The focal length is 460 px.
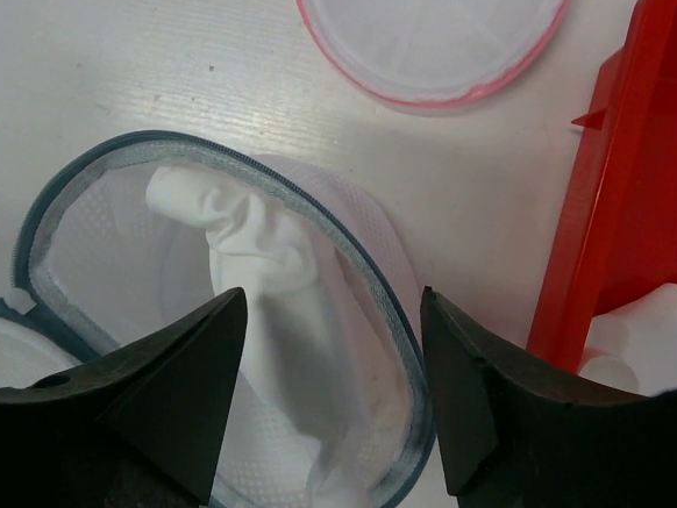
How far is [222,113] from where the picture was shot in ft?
0.956

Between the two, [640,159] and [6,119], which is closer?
[640,159]

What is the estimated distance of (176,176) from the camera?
0.524 feet

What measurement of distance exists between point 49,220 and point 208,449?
11.6 centimetres

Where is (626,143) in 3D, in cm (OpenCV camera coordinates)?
(13.1, -5.0, 20.2)

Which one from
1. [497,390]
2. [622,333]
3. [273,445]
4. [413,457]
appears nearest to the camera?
[497,390]

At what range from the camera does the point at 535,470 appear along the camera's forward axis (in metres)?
0.060

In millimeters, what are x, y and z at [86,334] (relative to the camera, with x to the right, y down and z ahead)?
(-98, 31, 179)

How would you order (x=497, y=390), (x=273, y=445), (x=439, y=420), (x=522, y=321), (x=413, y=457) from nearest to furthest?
(x=497, y=390), (x=439, y=420), (x=413, y=457), (x=273, y=445), (x=522, y=321)

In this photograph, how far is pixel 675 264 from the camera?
0.901 ft

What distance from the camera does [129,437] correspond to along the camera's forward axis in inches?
2.92

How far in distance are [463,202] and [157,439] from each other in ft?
0.783

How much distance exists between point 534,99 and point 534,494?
26.6cm

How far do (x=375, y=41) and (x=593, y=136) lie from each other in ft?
0.451

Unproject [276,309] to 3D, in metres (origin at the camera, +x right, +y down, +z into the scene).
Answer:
(-0.022, 0.020, 0.161)

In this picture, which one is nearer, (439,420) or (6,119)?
(439,420)

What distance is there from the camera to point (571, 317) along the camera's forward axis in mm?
211

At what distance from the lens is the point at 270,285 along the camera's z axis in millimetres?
159

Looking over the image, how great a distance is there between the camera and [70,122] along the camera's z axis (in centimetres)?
30.0

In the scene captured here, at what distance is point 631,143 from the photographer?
7.94 inches

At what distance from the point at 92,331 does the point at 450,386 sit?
0.471 feet

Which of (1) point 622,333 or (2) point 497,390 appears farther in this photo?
(1) point 622,333

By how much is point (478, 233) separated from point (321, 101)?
129mm
